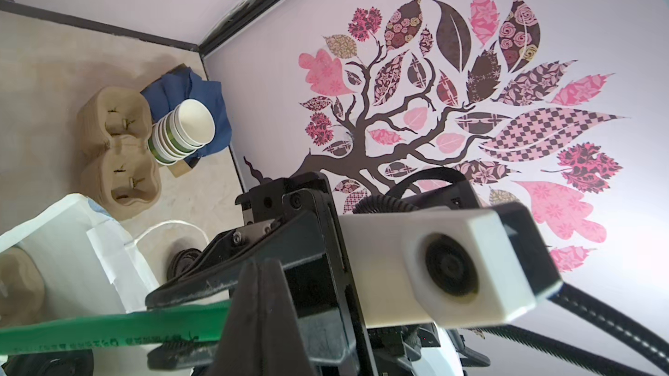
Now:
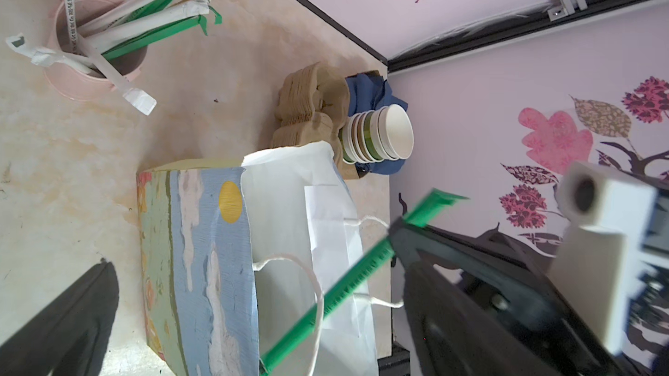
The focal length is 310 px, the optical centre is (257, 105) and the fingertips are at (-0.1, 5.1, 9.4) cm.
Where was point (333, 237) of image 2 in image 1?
[124, 264]
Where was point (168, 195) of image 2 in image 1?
out of view
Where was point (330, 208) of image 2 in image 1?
[112, 241]
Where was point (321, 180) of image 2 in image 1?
[96, 221]
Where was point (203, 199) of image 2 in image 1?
out of view
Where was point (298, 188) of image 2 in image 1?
[84, 234]
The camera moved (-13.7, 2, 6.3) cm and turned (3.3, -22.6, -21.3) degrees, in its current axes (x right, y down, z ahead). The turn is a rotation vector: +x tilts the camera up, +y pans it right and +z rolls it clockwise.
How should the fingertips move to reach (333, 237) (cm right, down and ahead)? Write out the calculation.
In image 1: (124, 264)
Lens distortion: small
Corrected for the turn = (124, 264) rotated by (-3.3, 22.6, 21.3) degrees = (203, 234)
Parallax in x = 203 − 333 = -130 px
Pixels from centre = 203 − 257 = -54 px
Depth = (focal length × move right − pixels from centre × move ahead) / parallax = (310 × (-13.7) − (-54) × 6.3) / (-130) = (-4247 − (-340.2)) / (-130) = -3906.8 / (-130) = 30.1 cm
Right of the camera ≈ 7.3 cm
Down from the camera ≈ 12.0 cm
Offset = (right, down, depth) − fingertips = (7.3, 12.0, 30.1) − (-0.1, 5.1, 9.4) = (7.4, 6.9, 20.7) cm
Would closing now pinch that exact spot? no
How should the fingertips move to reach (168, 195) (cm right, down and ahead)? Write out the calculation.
In image 1: out of view, so can't triangulate
Depth by eye ≈ 33.3 cm
Right of the camera ≈ -9.6 cm
Down from the camera ≈ 9.1 cm
Offset = (right, down, depth) − fingertips = (-9.6, 9.1, 33.3) − (-0.1, 5.1, 9.4) = (-9.5, 4.0, 23.9) cm
Would closing now pinch that exact spot? no
